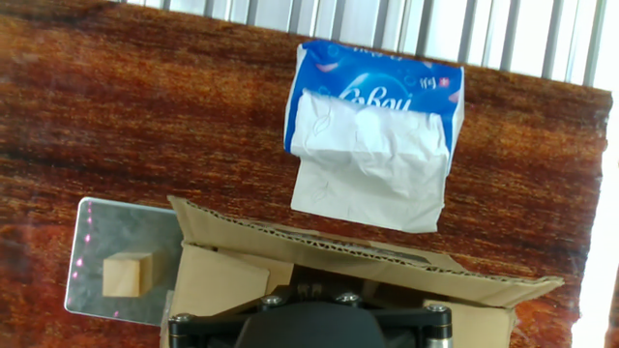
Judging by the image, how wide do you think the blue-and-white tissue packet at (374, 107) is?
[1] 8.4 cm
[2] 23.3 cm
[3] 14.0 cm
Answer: [3] 14.0 cm
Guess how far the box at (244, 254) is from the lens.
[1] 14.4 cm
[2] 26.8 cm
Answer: [2] 26.8 cm
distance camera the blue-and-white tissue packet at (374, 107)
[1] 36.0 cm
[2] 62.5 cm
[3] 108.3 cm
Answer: [1] 36.0 cm
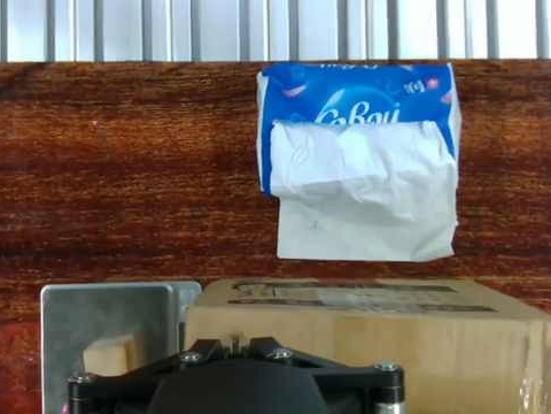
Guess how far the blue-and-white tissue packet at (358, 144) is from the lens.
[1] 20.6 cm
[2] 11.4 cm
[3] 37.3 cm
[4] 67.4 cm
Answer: [3] 37.3 cm
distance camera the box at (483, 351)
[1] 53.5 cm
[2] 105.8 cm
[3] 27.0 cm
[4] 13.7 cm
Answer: [3] 27.0 cm
